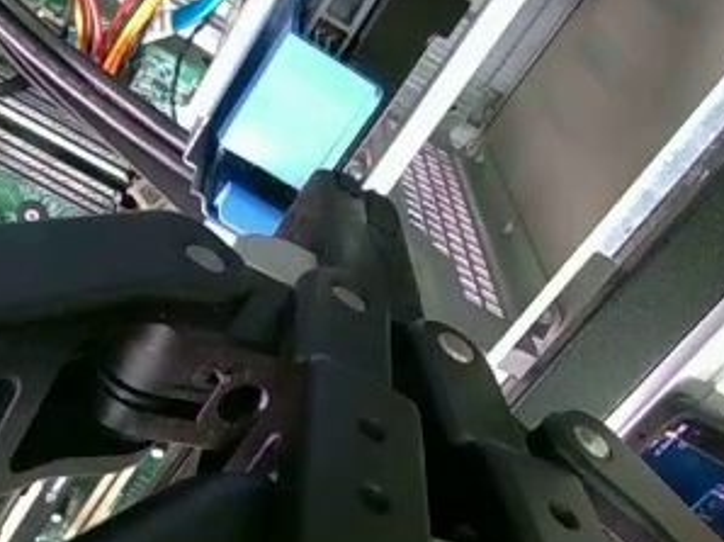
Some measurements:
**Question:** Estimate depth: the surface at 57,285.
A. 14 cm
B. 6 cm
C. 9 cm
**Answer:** C. 9 cm

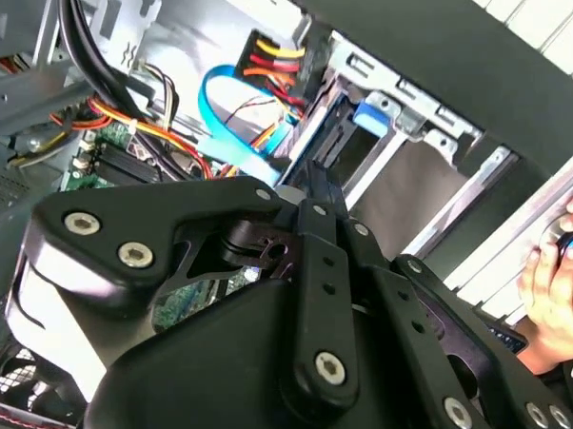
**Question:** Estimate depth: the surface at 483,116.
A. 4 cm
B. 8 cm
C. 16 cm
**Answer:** C. 16 cm

